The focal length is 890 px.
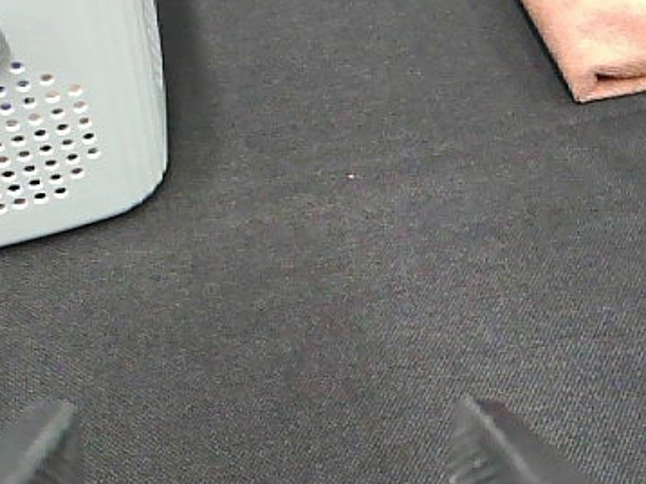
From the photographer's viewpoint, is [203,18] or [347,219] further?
[203,18]

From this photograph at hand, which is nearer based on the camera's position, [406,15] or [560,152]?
[560,152]

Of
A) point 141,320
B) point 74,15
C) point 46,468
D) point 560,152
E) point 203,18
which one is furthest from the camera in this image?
point 203,18

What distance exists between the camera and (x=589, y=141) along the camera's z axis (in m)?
0.50

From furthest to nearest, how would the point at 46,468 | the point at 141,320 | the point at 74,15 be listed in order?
the point at 141,320 → the point at 74,15 → the point at 46,468

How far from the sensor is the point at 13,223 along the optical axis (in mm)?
434

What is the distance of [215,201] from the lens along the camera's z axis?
0.47 m

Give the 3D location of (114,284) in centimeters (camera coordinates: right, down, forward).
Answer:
(-10.4, 2.1, 43.8)

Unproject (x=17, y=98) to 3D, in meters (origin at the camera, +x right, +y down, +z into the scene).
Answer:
(-0.133, -0.062, 0.379)

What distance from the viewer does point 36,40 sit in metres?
0.36

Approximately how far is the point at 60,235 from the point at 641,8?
0.35m

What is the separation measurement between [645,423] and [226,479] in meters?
0.18

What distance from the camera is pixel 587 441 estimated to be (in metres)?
0.39

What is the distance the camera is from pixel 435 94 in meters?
0.53

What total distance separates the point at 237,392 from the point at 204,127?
17.5 cm

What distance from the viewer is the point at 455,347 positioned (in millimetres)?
416

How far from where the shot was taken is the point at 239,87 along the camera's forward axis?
0.53 m

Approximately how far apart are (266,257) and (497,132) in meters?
0.15

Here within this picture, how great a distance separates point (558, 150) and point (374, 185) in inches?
4.08

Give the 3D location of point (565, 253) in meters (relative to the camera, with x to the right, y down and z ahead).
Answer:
(0.120, 0.006, 0.452)

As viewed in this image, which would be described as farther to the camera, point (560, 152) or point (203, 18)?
point (203, 18)

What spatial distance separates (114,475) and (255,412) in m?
0.07

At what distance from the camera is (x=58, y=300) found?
431 millimetres
